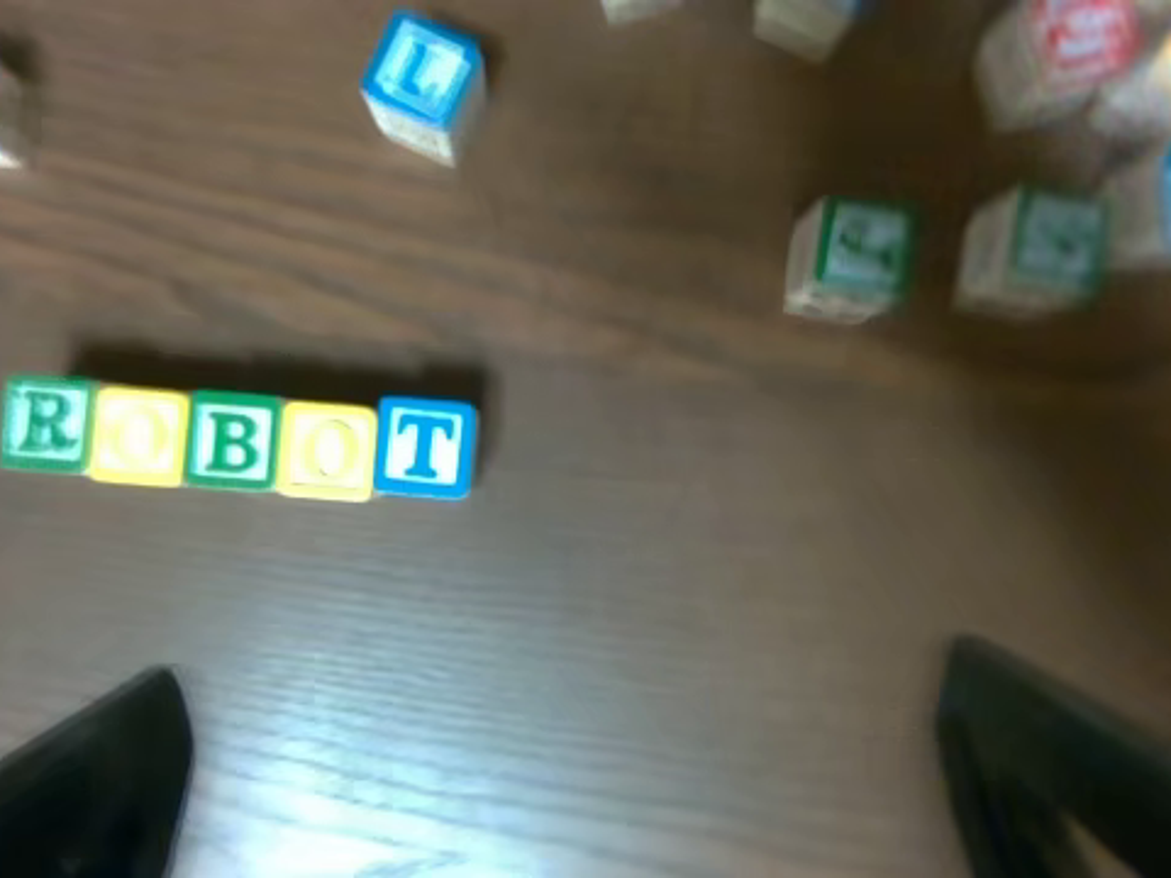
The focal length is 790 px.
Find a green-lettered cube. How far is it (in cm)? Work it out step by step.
Position in the image: (47, 403)
Edge pixels: (43, 471), (51, 377)
Span in pixels = sqrt((51 - 43)^2 + (471 - 377)^2) = 94 px
Actual span ≈ 3.0 cm
Distance from the camera = focal length * actual span / span in pixels = 790 * 3.0 / 94 = 25.2 cm
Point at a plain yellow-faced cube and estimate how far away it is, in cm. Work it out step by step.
Position in the image: (330, 430)
Edge pixels: (323, 499), (331, 405)
Span in pixels = sqrt((331 - 323)^2 + (499 - 405)^2) = 94 px
Actual span ≈ 3.0 cm
Distance from the camera = focal length * actual span / span in pixels = 790 * 3.0 / 94 = 25.2 cm
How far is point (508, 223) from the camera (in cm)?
28.4
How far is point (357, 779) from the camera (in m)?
0.277
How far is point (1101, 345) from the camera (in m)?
0.284
